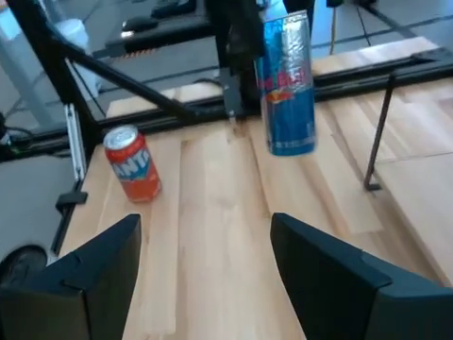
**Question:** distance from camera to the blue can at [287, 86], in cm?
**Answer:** 29.3 centimeters

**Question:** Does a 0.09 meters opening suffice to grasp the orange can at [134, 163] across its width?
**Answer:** yes

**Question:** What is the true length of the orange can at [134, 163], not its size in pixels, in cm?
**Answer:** 13.2 centimeters

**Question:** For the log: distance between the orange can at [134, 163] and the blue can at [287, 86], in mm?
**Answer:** 252 millimeters

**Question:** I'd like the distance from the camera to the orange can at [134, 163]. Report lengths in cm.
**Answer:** 46.2 centimeters

